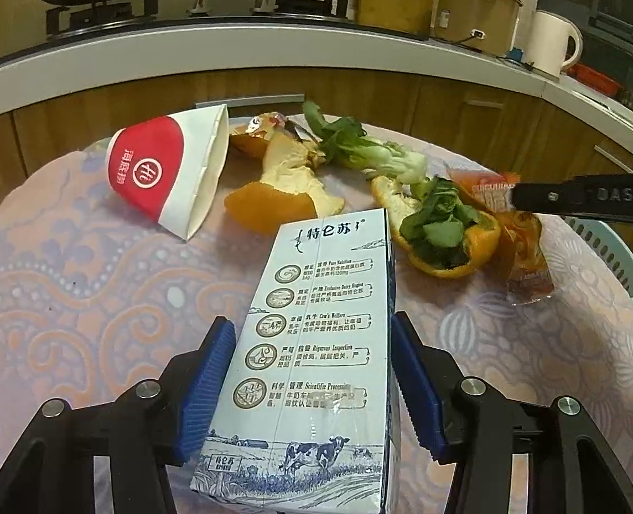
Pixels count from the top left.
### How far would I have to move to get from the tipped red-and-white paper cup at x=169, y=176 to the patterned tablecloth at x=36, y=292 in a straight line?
roughly 112 millimetres

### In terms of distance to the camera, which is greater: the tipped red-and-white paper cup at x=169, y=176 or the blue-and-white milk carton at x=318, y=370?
It would be the tipped red-and-white paper cup.

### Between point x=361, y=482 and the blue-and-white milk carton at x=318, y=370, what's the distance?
38 millimetres or so.

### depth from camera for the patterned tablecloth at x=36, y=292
It's roughly 148 millimetres from the lens.

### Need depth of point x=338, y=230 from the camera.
147 millimetres from the camera.

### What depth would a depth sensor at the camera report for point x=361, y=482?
Somewhere near 66 millimetres.

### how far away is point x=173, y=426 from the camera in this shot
The depth is 66 millimetres.

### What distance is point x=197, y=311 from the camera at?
Point x=197, y=311 sits about 164 millimetres away.

